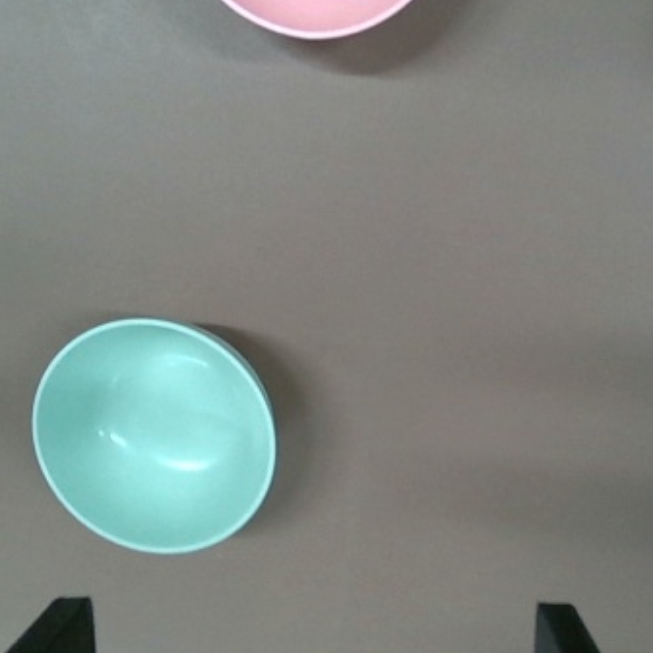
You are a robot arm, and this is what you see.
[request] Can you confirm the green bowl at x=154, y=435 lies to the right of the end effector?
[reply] no
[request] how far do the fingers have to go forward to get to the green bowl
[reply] 0.29 m in the pointing direction.
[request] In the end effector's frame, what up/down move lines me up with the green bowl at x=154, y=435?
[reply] It's 0.03 m down.
